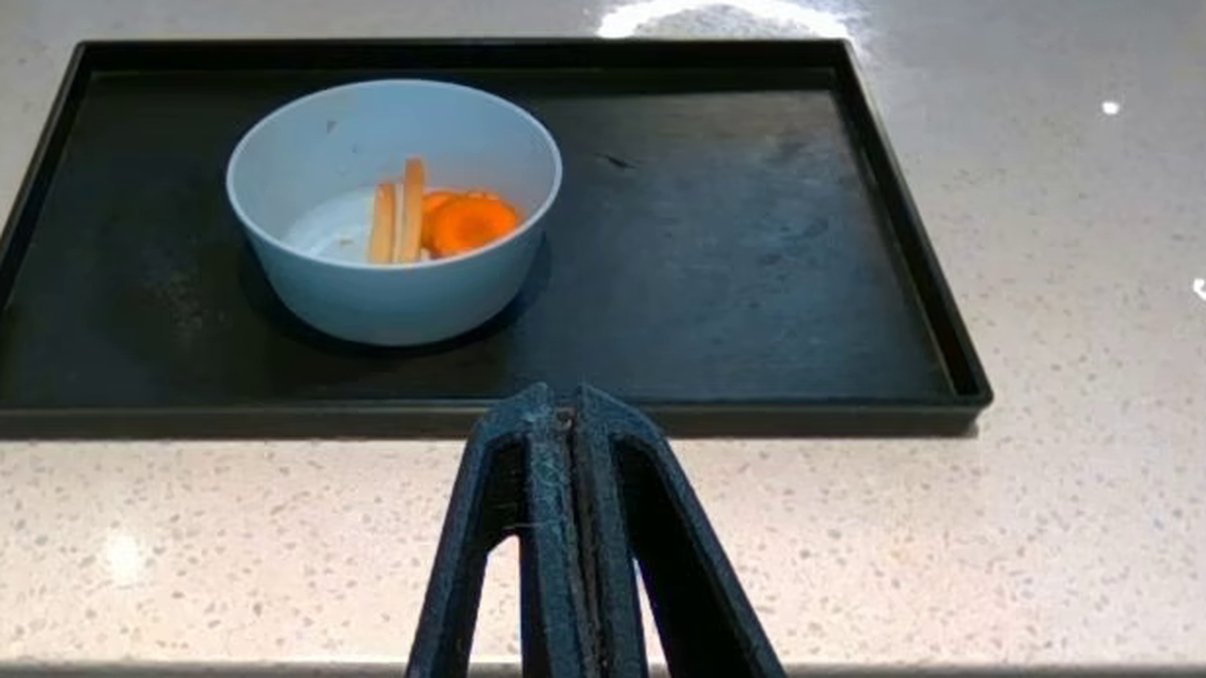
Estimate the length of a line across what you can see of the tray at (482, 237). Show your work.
Physical span ≈ 36.1 cm
Endpoints: (2, 240), (924, 236)
Apparent span = √((924 - 2)² + (240 - 236)²) = 922 px
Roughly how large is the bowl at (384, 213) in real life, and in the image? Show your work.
Physical span ≈ 11.6 cm
Endpoints: (235, 213), (547, 213)
Apparent span = 547 - 235 = 312 px
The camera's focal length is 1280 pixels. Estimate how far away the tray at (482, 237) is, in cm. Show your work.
Depth = focal length · physical span / apparent span = 1280 · 36.1 / 922 = 50.1 cm
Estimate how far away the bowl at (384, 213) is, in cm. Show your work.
Depth = focal length · physical span / apparent span = 1280 · 11.6 / 312 = 47.6 cm
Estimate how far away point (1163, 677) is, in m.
0.390
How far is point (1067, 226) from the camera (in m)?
0.534
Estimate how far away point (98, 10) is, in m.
0.643
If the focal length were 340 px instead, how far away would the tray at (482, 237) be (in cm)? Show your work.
Depth = focal length · physical span / apparent span = 340 · 36.1 / 922 = 13.3 cm
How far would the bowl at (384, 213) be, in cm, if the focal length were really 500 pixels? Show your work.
Depth = focal length · physical span / apparent span = 500 · 11.6 / 312 = 18.6 cm
